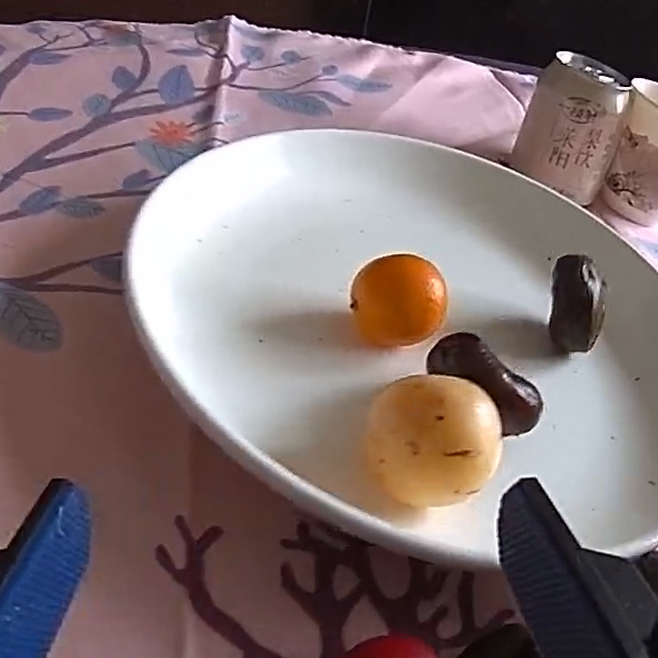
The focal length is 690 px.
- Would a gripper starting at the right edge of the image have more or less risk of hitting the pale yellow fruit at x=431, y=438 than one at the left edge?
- More.
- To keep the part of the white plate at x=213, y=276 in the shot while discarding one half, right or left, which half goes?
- Right.
